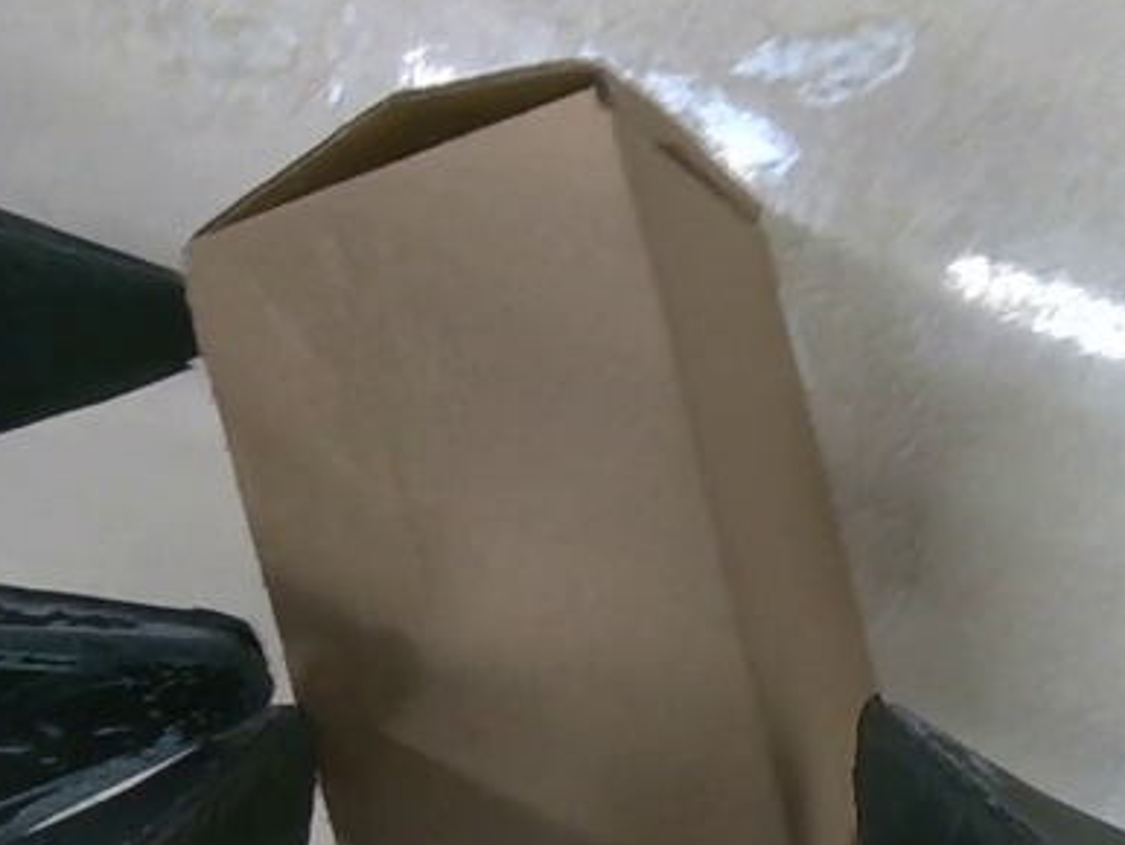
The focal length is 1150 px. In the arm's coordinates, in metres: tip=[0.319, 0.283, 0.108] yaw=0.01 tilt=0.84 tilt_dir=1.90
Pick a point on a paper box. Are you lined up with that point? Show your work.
Paper box: at (491, 333)
Spot straight below the gripper: (577, 723)
Error right in the picture: about -0.007 m
Error up in the picture: about 0.049 m
Picture right, in the arm's axes = (cos(yaw), sin(yaw)) = (cos(0.01), sin(0.01)) = (1.000, 0.010)
Picture up, in the arm's axes = (-sin(yaw), cos(yaw)) = (-0.010, 1.000)
Move = error right * picture right + error up * picture up = -0.007 * (1.000, 0.010) + 0.049 * (-0.010, 1.000) = (-0.007, 0.049) m
Target = tip + move = (0.319, 0.283) + (-0.007, 0.049) = (0.312, 0.332) m
Distance to move = sqrt((-0.007)^2 + 0.049^2) = 0.049 m
Lined up (within 0.02 m)? 0.049 >= 0.02, so no
